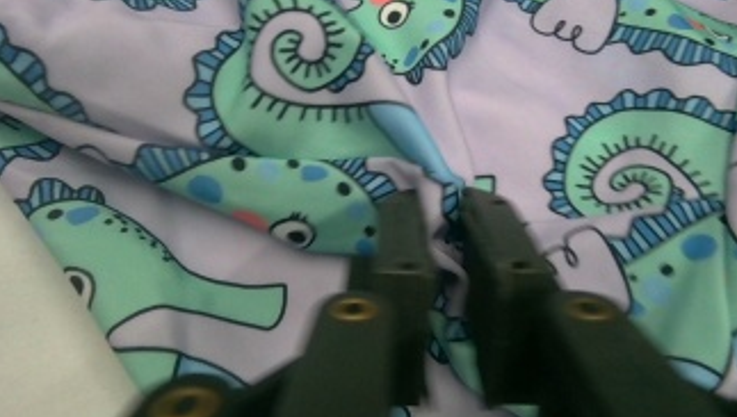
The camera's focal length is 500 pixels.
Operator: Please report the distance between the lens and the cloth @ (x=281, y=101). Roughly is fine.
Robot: about 10 cm
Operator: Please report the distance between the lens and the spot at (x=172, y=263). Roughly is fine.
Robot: about 9 cm
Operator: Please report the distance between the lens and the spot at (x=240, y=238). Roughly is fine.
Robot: about 9 cm
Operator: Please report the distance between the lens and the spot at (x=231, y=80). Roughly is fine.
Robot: about 10 cm
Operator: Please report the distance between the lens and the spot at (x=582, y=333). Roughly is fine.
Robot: about 6 cm
